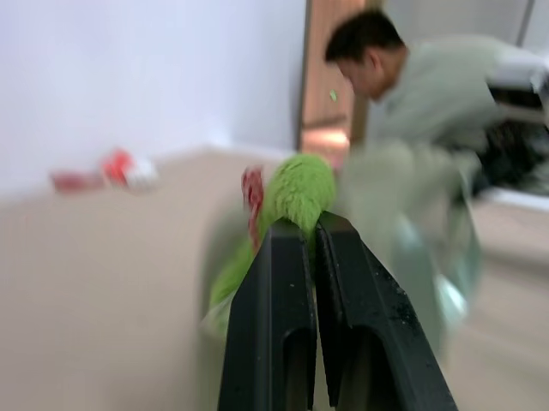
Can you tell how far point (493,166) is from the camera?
297 mm from the camera.

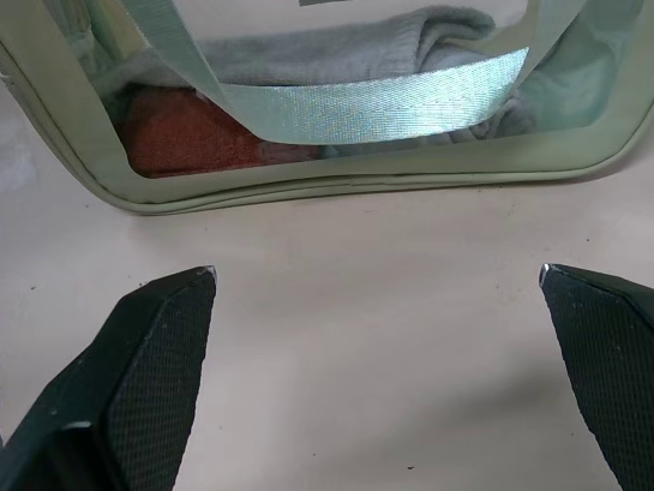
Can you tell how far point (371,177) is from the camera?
217 mm from the camera.

